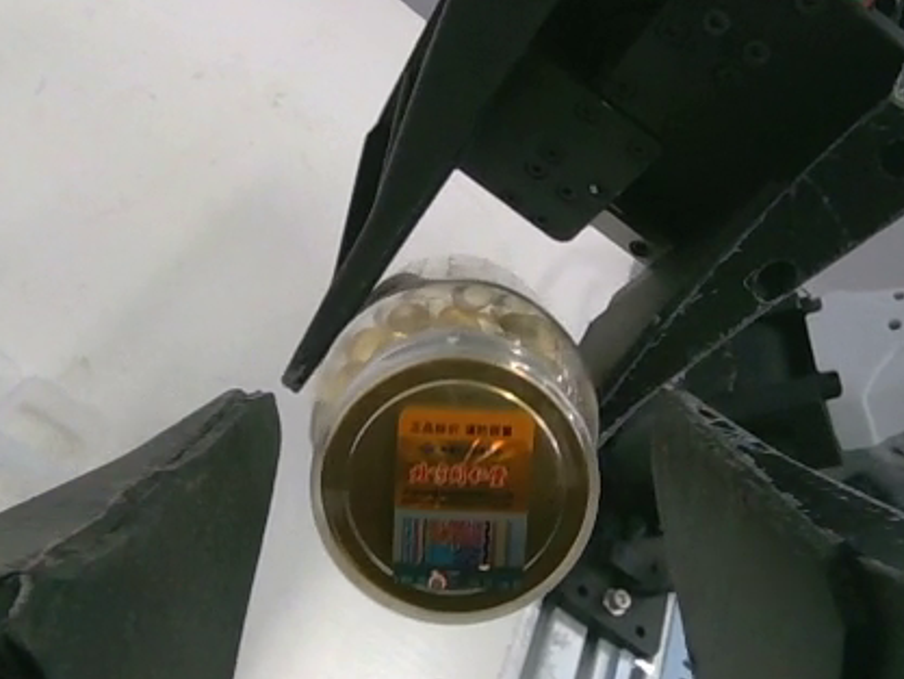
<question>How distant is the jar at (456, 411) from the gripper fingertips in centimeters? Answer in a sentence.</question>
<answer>The jar at (456, 411) is 3.5 centimetres away.</answer>
